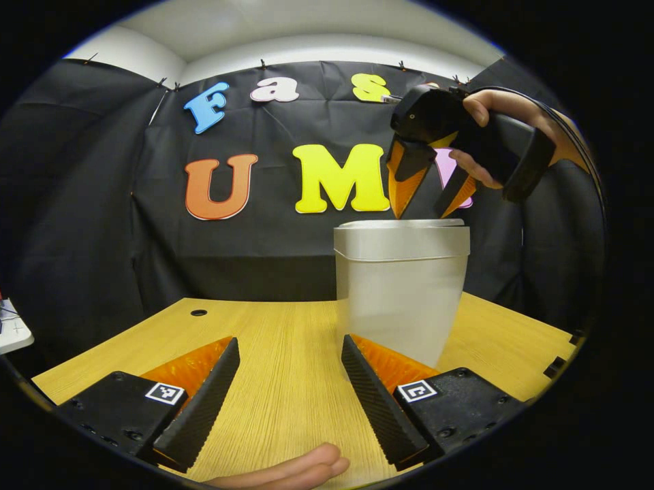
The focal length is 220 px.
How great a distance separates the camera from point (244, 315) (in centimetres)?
54.5

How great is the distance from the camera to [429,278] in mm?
251

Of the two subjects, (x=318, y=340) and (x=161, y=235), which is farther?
(x=161, y=235)

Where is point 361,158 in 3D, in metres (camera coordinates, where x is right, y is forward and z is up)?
(0.139, 0.757, 0.366)

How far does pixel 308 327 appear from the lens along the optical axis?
492 mm

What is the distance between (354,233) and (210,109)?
94.3 centimetres

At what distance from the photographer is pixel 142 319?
1.970 ft

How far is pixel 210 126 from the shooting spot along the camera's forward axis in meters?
0.69

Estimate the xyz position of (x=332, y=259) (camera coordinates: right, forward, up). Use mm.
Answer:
(18, 724, -55)

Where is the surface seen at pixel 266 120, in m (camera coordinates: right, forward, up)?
(-0.222, 0.731, 0.587)

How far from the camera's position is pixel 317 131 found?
74.8cm

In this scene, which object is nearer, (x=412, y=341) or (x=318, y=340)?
(x=412, y=341)

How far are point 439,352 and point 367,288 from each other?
187mm

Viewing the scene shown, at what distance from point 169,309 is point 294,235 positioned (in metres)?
0.50

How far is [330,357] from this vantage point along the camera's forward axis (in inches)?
14.08

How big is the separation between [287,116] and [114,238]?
87.3cm

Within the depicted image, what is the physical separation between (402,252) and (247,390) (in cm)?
31.2

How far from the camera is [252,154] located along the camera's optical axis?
2.365 feet

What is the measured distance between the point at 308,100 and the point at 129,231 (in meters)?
0.97

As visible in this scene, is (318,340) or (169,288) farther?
(169,288)

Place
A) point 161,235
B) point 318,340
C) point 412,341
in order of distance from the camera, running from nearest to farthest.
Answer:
1. point 412,341
2. point 318,340
3. point 161,235

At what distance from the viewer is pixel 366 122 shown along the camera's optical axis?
771 mm

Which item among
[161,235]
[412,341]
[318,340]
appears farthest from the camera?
[161,235]
